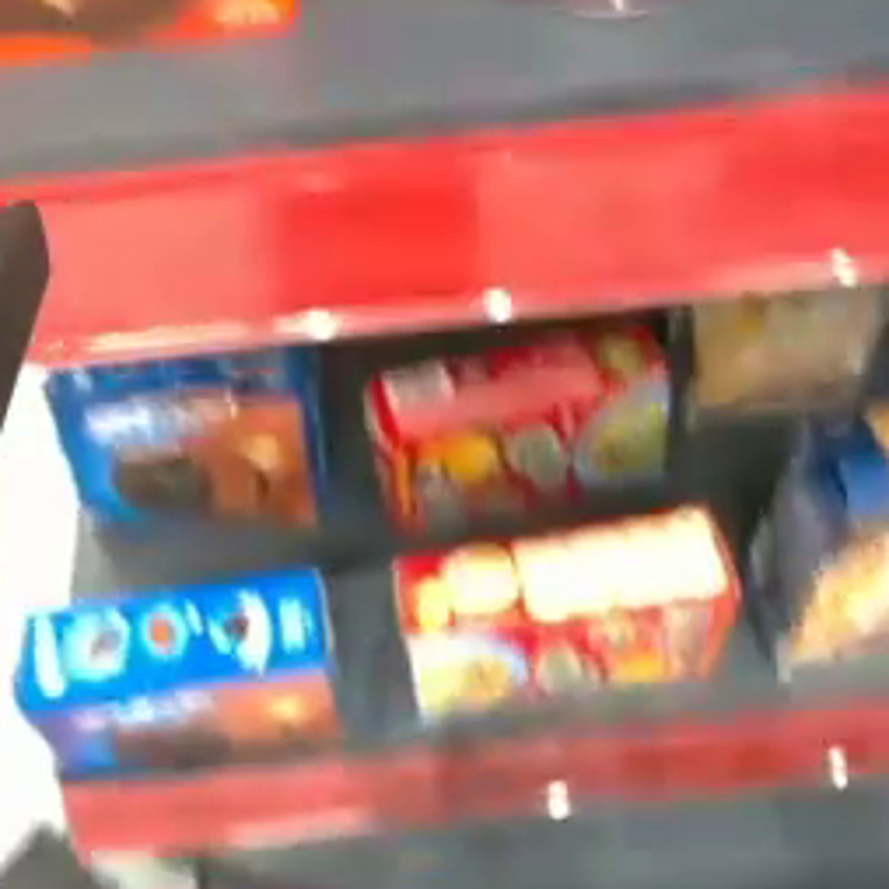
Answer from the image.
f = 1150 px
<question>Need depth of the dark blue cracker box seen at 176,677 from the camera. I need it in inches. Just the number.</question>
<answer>18.9</answer>
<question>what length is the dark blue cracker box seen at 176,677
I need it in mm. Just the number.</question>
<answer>133</answer>
